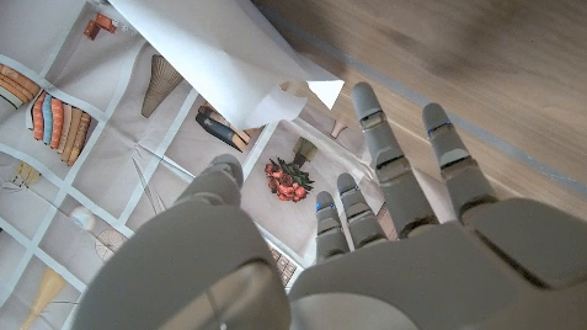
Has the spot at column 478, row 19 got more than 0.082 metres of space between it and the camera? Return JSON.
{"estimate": true}
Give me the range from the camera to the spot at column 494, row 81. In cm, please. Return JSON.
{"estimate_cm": 15.0}
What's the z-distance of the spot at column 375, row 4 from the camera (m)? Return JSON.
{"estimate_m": 0.156}
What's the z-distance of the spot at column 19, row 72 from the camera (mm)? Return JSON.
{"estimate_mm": 690}
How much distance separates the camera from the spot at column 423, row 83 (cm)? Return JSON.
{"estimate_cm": 19.9}
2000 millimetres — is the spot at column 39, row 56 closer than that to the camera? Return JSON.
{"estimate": true}
